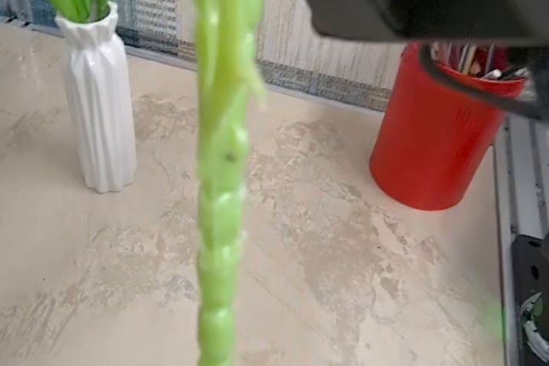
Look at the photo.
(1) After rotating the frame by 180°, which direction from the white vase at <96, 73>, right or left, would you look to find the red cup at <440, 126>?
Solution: Left.
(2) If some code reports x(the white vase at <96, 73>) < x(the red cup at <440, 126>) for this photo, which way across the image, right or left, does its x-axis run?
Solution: Right.
